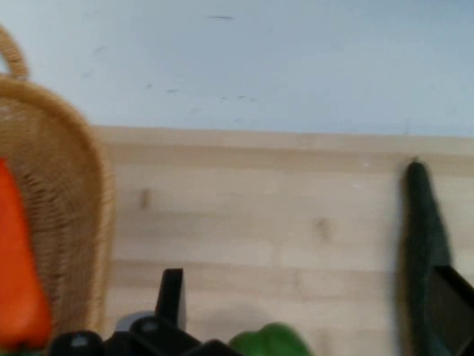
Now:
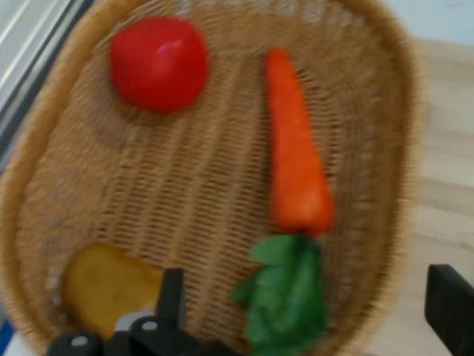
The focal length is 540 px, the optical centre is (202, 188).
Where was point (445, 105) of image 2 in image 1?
[167, 187]
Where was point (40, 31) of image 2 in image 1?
out of view
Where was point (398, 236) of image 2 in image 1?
hidden
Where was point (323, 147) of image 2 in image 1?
[51, 248]
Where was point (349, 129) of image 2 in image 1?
[73, 227]
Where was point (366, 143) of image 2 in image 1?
[87, 240]
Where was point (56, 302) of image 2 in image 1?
out of view
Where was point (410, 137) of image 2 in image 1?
[103, 236]
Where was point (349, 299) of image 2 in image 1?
out of view
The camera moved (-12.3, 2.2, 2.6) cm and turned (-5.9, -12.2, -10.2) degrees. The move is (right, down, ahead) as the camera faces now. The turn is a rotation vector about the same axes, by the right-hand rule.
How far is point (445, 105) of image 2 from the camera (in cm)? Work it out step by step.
Same point in image 1: (167, 187)
Lens distortion: small
With the camera's turn undone = (167, 187) rotated by (5.9, 12.2, 10.2) degrees = (288, 135)
Parallax in x = 288 − 445 = -157 px
Pixels from centre = 288 − 202 = 86 px
Depth = (focal length × move right − pixels from centre × move ahead) / parallax = (540 × (-12.3) − 86 × 2.6) / (-157) = (-6642 − 223.6) / (-157) = -6865.6 / (-157) = 43.7 cm
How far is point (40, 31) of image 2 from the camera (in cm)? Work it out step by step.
Same point in image 1: out of view, so can't triangulate
Estimated depth ≈ 56.3 cm
